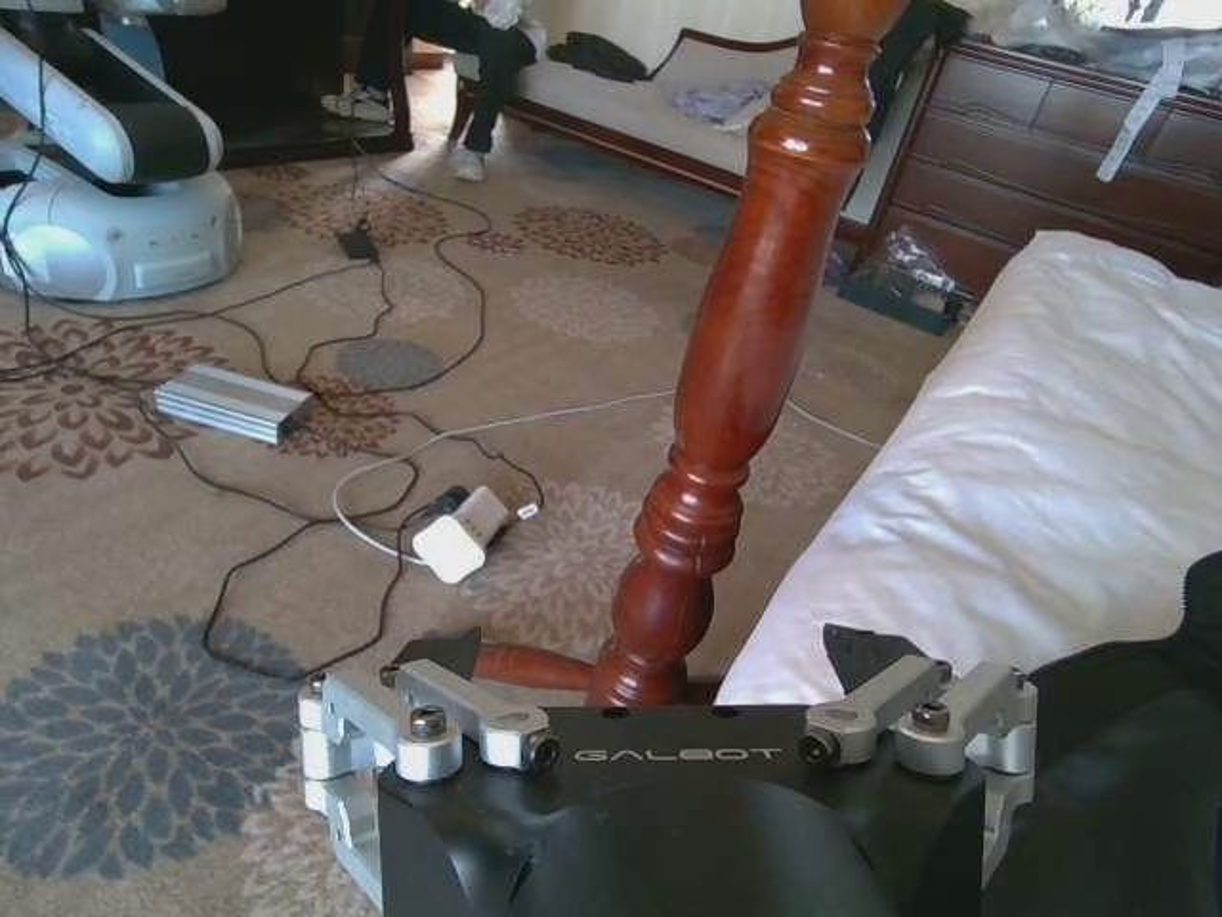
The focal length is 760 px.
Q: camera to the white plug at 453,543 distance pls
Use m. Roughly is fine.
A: 1.22 metres
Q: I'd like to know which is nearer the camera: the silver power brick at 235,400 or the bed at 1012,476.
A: the bed
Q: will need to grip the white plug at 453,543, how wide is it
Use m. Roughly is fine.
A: 0.10 metres
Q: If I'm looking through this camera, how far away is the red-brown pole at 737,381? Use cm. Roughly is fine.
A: 64 centimetres
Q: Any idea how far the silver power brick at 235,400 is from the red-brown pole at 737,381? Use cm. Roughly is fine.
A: 118 centimetres
